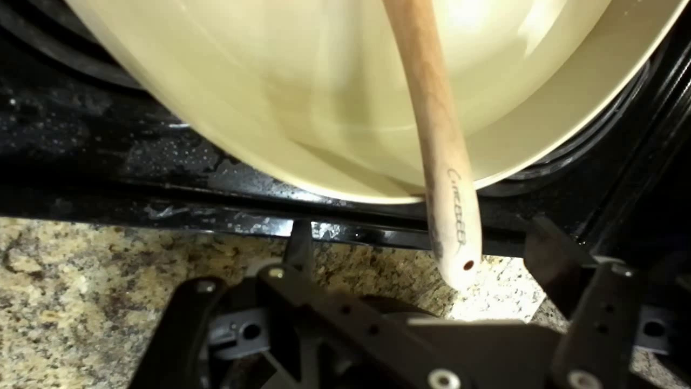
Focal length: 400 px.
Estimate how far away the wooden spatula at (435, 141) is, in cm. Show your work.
Real size ≈ 1.7 cm
Edges: (420, 145), (462, 136)
Size in pixels = √((462 - 420)² + (145 - 136)²) = 43 px
Depth = focal length · real size / size in pixels = 400 · 1.7 / 43 = 15.8 cm
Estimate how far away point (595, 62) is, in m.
0.213
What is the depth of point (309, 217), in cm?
23.6
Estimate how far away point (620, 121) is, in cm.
32.8
